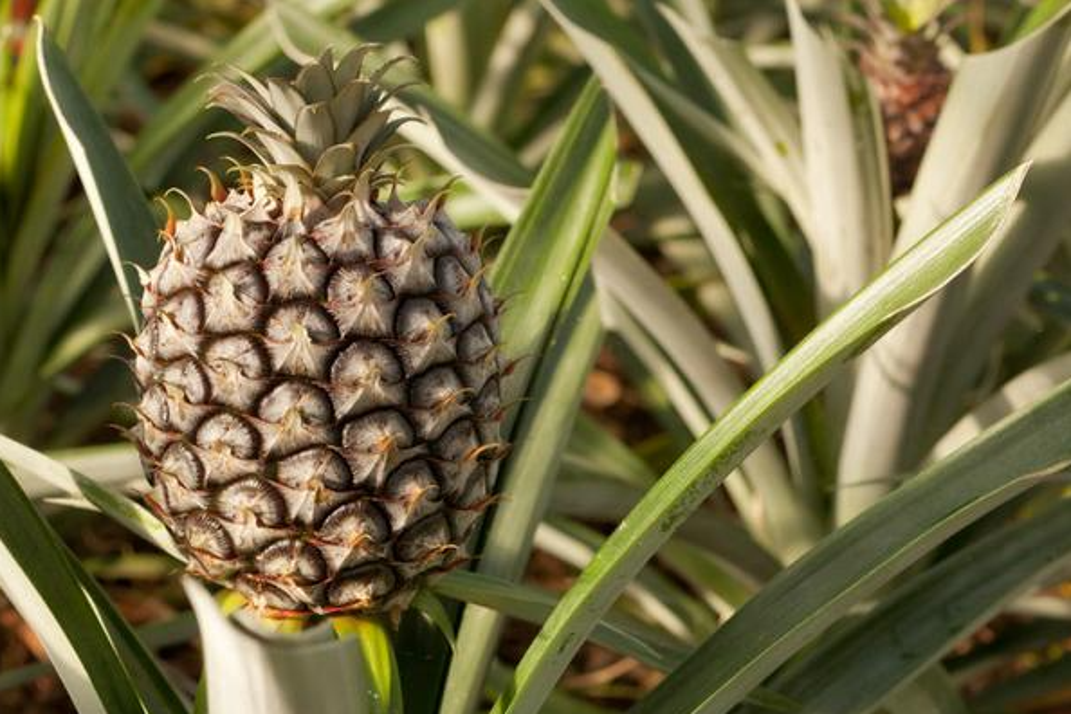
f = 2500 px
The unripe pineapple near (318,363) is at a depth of 81.4 cm.
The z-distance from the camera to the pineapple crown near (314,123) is 82.5 cm.
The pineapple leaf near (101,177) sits 93.8 cm from the camera.
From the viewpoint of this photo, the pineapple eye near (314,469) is 82.0 cm away.
